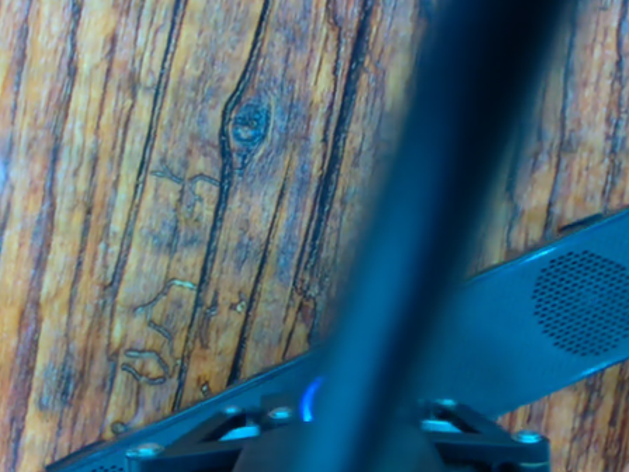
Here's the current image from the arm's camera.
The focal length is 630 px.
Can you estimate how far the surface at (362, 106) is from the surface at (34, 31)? 17.9 centimetres.
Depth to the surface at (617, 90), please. 32.1 centimetres.
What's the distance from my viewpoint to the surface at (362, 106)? 33.2 centimetres.
